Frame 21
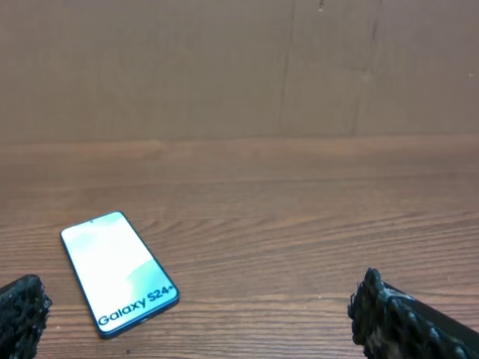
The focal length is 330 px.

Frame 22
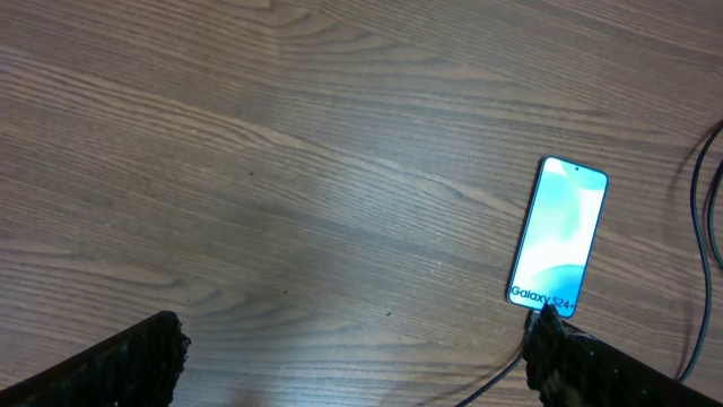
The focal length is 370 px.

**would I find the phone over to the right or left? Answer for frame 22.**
right

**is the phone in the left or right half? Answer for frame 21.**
left

